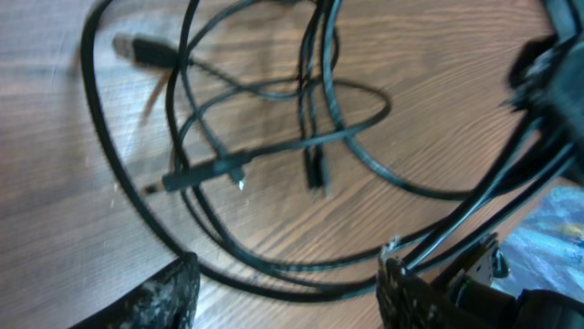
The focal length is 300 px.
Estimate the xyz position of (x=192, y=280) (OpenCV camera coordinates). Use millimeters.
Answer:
(-31, 35, 90)

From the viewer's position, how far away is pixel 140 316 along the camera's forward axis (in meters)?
0.06

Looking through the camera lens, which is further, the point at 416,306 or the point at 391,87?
the point at 391,87

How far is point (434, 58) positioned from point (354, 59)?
149 mm

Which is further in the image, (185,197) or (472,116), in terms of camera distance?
(472,116)

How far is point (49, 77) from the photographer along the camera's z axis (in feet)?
0.56

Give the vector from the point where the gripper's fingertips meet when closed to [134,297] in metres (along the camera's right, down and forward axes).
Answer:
(-0.034, -0.005, -0.031)

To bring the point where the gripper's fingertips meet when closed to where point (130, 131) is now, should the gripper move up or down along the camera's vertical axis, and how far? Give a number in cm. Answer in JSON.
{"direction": "up", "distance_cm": 5.6}

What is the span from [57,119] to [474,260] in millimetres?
536

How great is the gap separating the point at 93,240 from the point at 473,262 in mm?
495

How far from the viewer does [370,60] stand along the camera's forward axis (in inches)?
12.45

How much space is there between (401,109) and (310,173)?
0.501ft

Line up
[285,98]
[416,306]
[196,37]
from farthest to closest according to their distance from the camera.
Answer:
1. [285,98]
2. [196,37]
3. [416,306]

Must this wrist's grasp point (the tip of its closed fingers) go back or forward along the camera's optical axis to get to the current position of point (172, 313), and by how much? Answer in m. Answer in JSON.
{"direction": "back", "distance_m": 0.019}

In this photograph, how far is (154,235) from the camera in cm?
21.0

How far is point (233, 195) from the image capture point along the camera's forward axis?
242 mm

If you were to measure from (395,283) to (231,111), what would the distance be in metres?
0.19

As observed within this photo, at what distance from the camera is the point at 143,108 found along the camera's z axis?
19.9 cm

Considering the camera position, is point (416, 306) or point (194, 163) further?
point (194, 163)

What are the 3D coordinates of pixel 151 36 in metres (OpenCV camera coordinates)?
(-0.094, -0.086, 0.197)

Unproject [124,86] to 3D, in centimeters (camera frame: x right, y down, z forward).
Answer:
(-10.9, -5.1, 19.1)

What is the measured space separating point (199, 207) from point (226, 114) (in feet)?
0.25

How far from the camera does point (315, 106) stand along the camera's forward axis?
0.28 metres

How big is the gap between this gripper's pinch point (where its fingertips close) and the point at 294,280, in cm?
20.6

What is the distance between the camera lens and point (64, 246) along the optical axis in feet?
0.59

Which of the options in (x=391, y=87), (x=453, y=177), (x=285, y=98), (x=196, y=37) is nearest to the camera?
(x=196, y=37)

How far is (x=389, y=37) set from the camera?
12.98 inches
